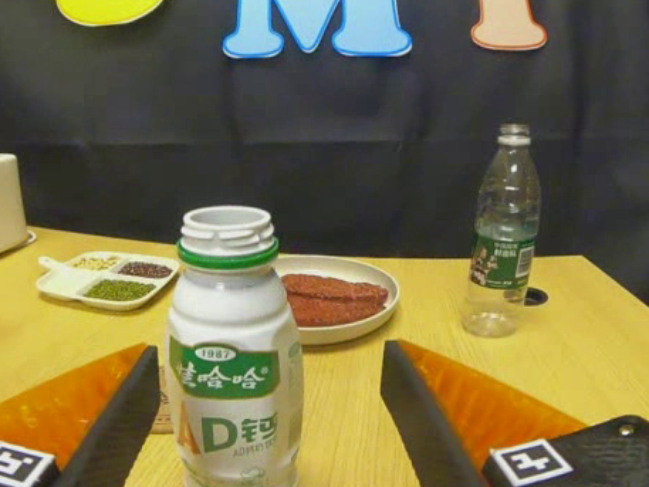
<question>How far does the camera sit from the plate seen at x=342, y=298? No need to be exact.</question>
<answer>20 inches.</answer>
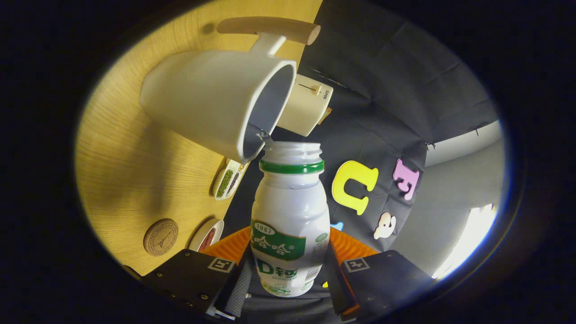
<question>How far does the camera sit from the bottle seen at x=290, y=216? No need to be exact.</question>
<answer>3 inches.</answer>
